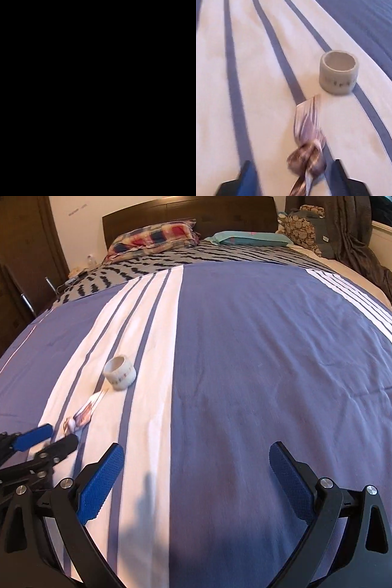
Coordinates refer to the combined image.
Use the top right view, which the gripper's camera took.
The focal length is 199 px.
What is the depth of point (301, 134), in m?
0.145
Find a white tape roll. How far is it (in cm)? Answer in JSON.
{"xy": [338, 72], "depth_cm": 15.6}
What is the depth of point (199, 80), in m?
0.178
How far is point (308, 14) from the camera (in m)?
0.274
